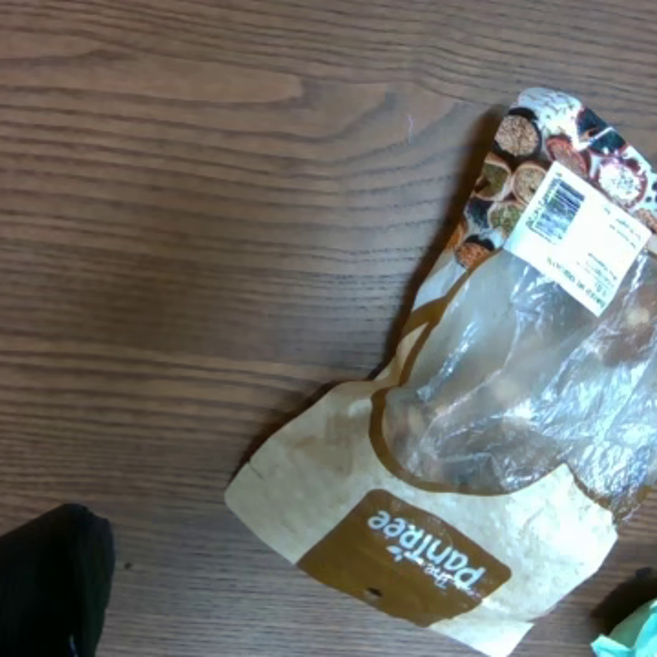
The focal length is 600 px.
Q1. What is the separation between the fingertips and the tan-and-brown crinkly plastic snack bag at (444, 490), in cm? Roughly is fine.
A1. 13

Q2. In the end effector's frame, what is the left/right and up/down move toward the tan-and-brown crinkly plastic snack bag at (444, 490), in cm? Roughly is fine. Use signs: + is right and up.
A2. (2, -8)

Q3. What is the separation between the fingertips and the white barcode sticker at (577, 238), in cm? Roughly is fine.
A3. 16

